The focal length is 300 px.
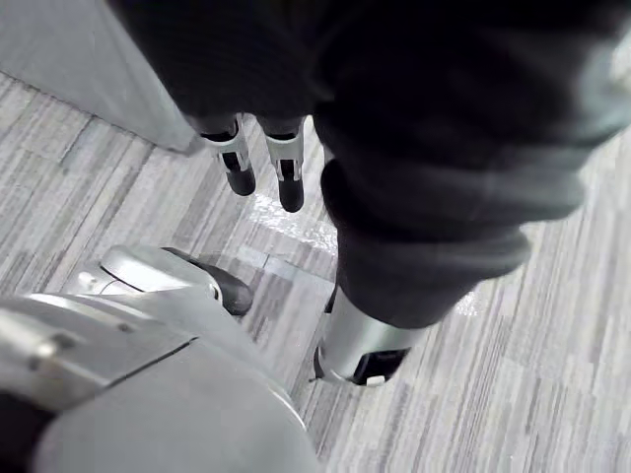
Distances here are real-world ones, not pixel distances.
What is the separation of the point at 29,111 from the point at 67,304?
0.591m

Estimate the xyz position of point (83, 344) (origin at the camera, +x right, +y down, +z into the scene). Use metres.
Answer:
(-0.111, 0.044, 0.138)

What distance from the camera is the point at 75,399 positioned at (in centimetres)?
11.3

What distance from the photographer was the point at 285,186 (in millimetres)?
188

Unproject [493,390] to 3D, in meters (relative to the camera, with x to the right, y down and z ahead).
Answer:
(0.395, 0.330, 0.695)

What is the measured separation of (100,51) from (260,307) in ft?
1.535

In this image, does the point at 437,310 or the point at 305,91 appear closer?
the point at 305,91

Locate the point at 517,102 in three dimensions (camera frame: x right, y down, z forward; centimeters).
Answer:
(2.7, -2.0, 4.1)

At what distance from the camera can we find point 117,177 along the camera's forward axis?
1.777 ft

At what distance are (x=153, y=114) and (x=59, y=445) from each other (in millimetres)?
526

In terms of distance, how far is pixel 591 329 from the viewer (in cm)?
79.2

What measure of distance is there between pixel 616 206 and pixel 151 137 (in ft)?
4.019

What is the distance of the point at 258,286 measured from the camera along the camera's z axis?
0.582 metres

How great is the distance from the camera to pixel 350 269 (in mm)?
74

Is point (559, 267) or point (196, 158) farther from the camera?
point (559, 267)

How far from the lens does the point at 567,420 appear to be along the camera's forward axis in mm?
739

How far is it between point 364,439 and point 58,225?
0.693 metres

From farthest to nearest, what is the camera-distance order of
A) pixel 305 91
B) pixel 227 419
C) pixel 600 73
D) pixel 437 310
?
pixel 227 419 > pixel 437 310 > pixel 305 91 > pixel 600 73

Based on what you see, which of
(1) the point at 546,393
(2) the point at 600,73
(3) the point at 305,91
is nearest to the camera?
(2) the point at 600,73

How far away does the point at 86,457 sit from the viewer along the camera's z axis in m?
0.100

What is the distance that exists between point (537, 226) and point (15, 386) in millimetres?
965

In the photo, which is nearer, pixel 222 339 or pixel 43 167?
pixel 222 339

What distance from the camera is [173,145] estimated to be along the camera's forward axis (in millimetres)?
545
